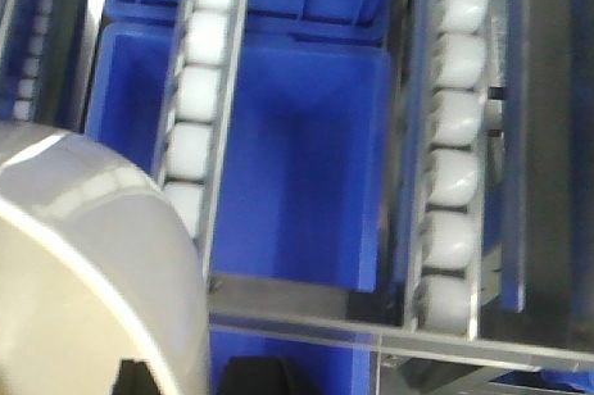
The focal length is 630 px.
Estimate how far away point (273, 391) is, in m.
0.10
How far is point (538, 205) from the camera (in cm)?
36.2
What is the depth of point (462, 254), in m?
0.34
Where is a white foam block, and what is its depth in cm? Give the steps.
Position in the image: (453, 172)
Endpoints: (453, 149), (453, 207)
Apparent size = 207 - 149 = 58 px
Real size ≈ 3.2 cm
Distance from the camera = focal length * real size / apparent size = 630 * 3.2 / 58 = 34.8 cm
